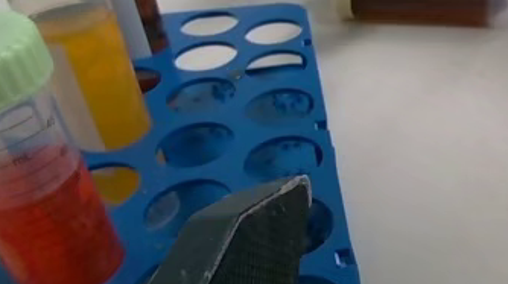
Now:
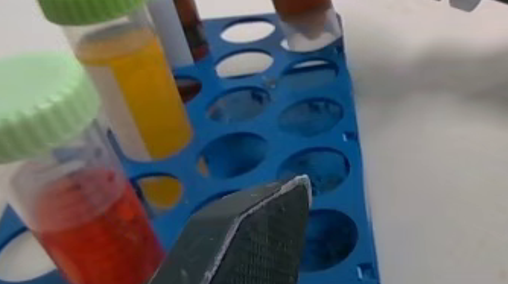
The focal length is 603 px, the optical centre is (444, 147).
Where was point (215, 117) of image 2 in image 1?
[175, 108]
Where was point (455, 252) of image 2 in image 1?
[433, 247]
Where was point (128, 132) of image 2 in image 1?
[81, 120]
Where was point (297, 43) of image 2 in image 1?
[262, 35]
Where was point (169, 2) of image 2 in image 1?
out of view
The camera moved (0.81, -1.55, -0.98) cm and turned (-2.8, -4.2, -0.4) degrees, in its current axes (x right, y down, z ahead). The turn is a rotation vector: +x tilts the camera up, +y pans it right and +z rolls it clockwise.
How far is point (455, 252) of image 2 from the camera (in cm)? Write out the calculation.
Match in image 1: (433, 247)
Lens distortion: small
Without the rotation = (433, 247) rotated by (2.8, 4.2, 0.4) degrees = (477, 217)
Disparity in y = 217 - 252 = -35 px
Pixels from centre = 217 - 147 = 70 px
Depth = (focal length × move down - pixels from centre × move ahead) / disparity = (603 × (-1.55) - 70 × (-0.98)) / (-35) = (-934.65 - (-68.6)) / (-35) = -866.05 / (-35) = 24.7 cm
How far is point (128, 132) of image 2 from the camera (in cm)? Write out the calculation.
Match in image 1: (81, 120)
Lens distortion: too large to triangulate
Estimated depth ≈ 22.9 cm
